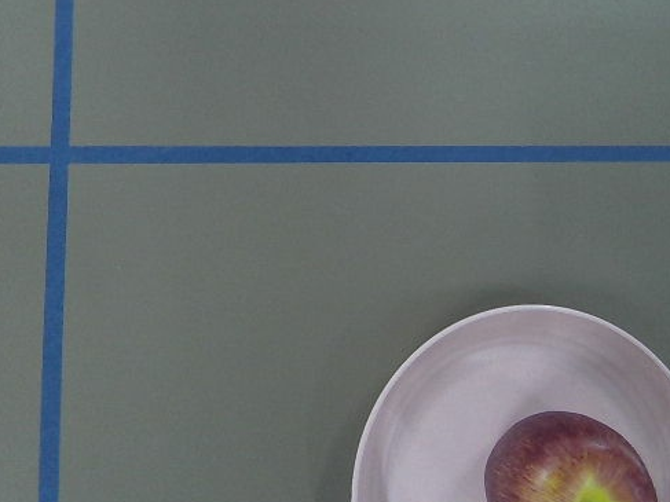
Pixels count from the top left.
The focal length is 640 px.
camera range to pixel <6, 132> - 14.5 inches
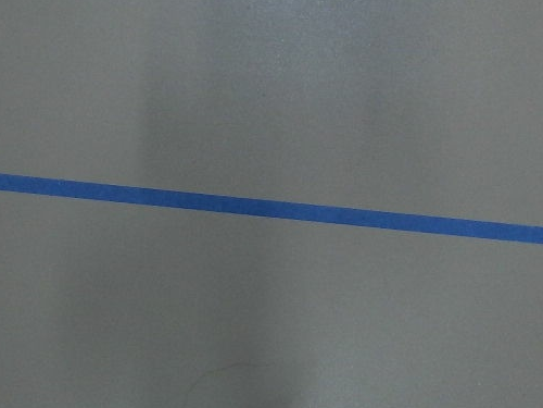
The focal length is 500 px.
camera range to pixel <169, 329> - 12.1 inches
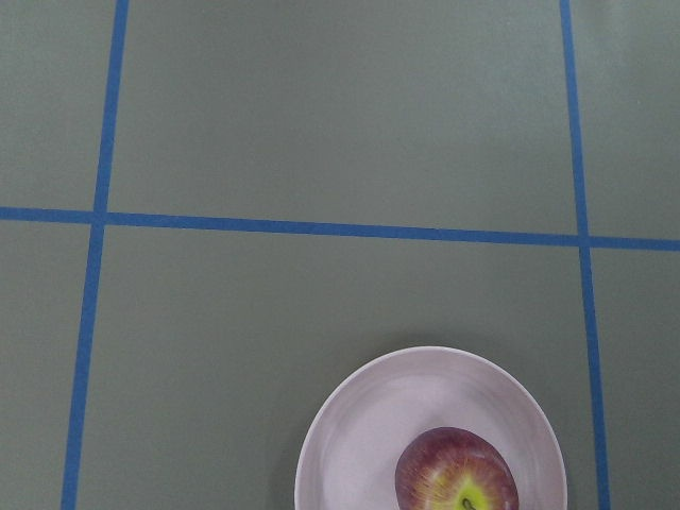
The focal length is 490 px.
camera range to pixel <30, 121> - 15.4 inches
